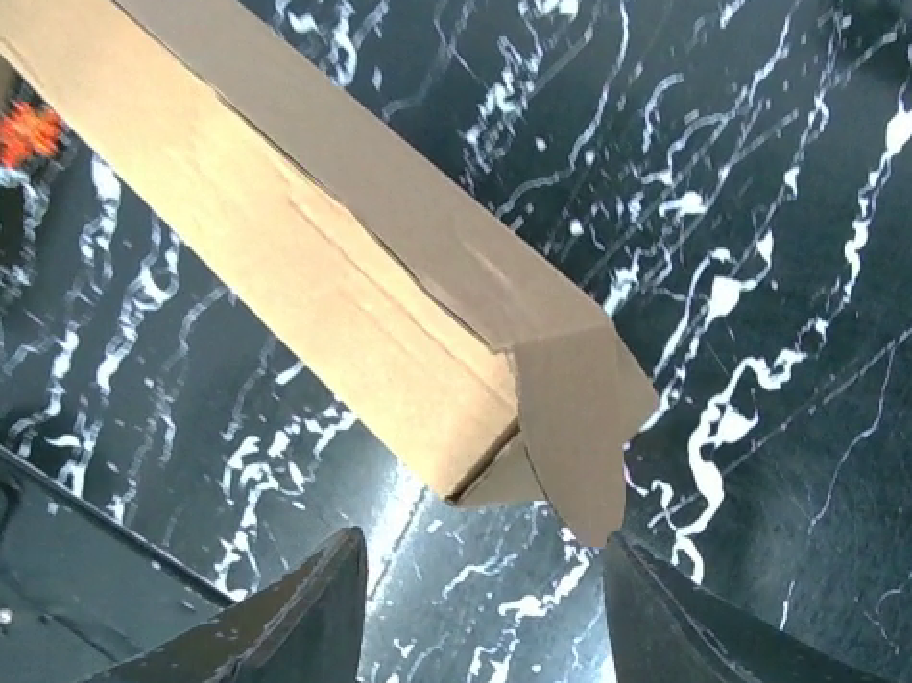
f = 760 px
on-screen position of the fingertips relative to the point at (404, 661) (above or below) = above
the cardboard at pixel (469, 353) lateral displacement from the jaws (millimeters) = left by 4
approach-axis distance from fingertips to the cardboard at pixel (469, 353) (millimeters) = 58
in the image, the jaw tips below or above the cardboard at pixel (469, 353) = below
